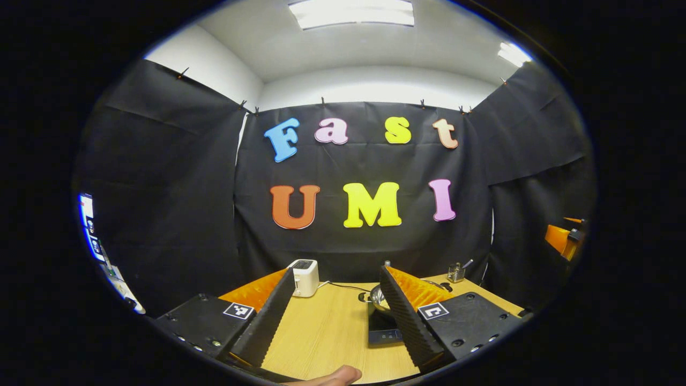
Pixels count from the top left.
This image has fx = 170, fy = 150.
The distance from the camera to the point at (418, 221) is 94.5 centimeters.
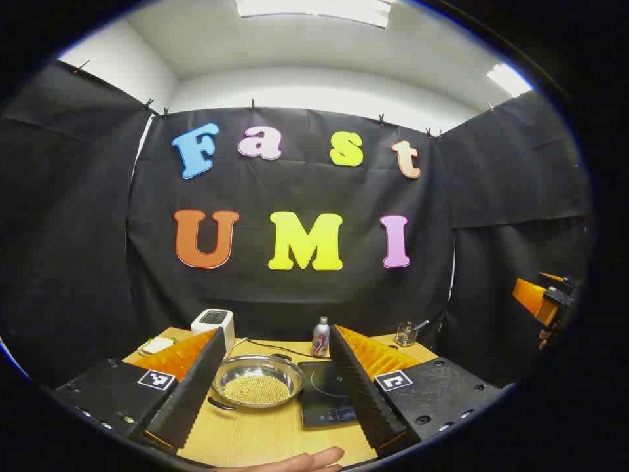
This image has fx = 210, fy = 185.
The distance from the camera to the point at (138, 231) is 74.9 centimeters.
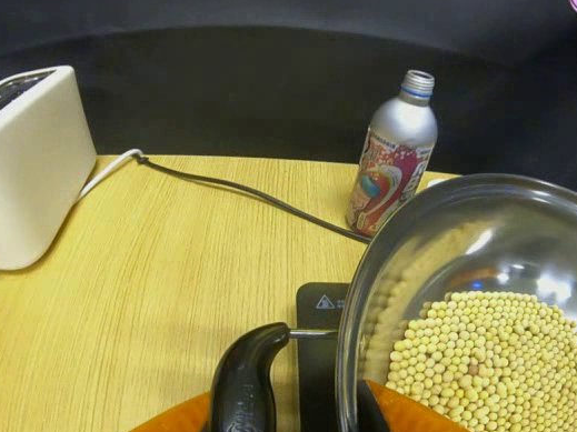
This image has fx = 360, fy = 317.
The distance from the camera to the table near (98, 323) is 25.0 centimeters.
